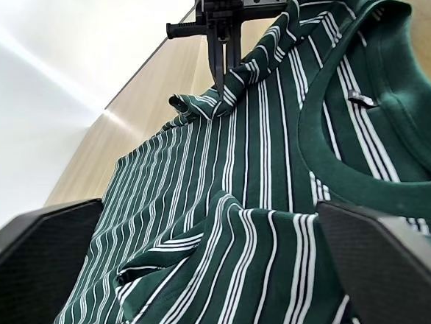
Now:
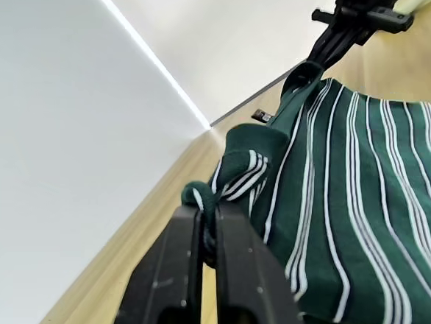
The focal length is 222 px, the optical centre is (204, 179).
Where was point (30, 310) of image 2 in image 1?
out of view
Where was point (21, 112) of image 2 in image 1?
out of view
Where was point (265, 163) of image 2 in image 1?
moved
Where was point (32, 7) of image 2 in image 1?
out of view
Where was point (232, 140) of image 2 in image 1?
moved
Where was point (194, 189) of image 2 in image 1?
moved
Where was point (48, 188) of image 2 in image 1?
out of view
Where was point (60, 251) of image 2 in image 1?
out of view
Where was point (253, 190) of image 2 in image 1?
moved
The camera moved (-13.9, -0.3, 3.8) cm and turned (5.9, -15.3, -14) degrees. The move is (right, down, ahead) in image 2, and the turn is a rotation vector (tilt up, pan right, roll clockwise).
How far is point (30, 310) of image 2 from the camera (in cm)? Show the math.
Same point in image 1: out of view, so can't triangulate
Estimated depth ≈ 53.5 cm
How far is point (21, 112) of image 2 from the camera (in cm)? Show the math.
Same point in image 1: out of view, so can't triangulate
Estimated depth ≈ 58.9 cm
